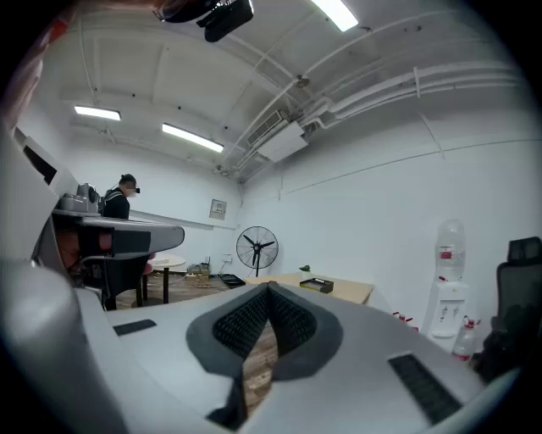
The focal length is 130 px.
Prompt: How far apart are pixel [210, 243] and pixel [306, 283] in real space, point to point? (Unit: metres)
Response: 2.98 meters

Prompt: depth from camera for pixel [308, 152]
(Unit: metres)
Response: 2.18 meters

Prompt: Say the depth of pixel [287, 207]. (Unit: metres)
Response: 2.34 meters

